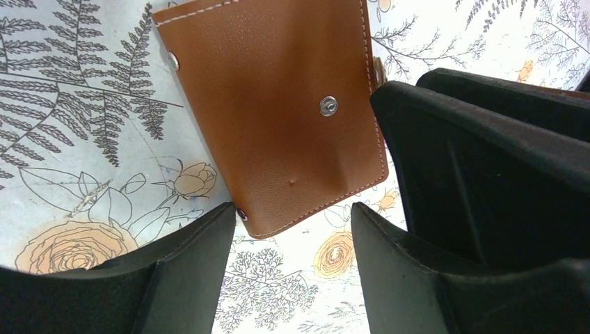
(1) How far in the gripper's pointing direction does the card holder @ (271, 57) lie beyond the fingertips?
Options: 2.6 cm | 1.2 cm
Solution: 2.6 cm
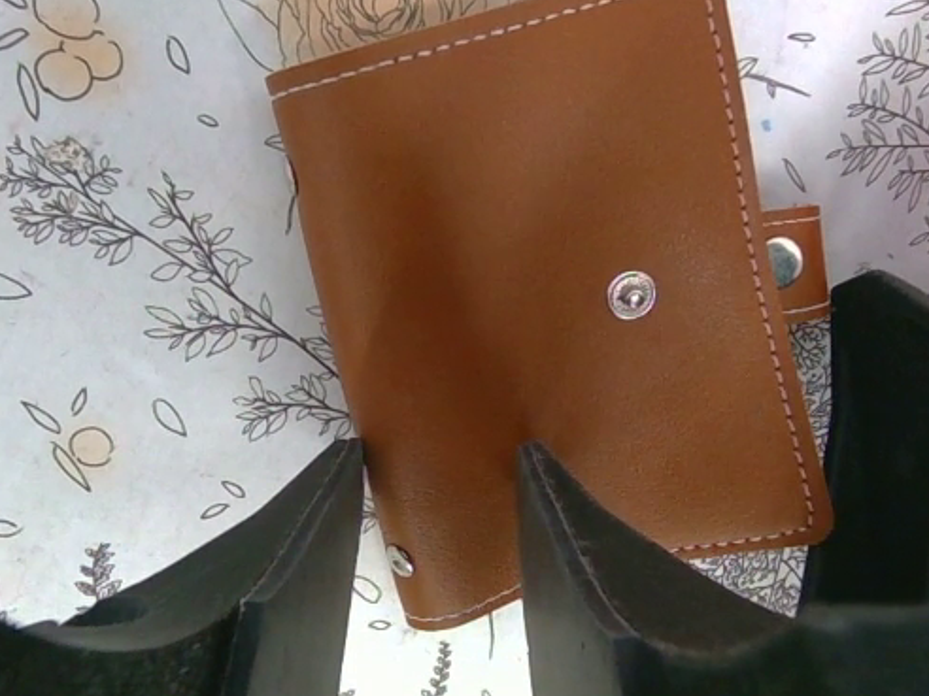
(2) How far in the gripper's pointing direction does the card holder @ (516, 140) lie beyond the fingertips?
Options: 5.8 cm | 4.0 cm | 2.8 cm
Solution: 2.8 cm
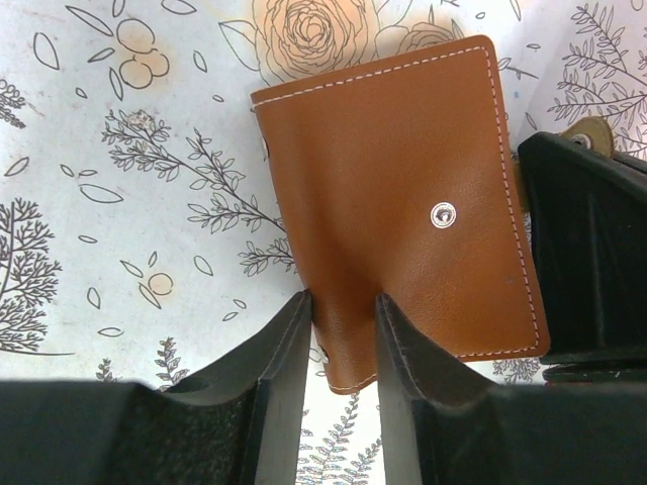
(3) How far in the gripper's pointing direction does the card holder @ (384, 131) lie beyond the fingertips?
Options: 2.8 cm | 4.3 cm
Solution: 2.8 cm
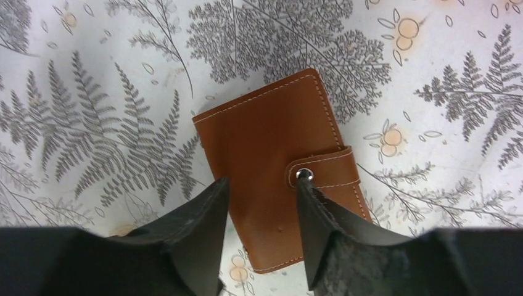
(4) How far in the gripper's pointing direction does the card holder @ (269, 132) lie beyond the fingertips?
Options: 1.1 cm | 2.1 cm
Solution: 2.1 cm
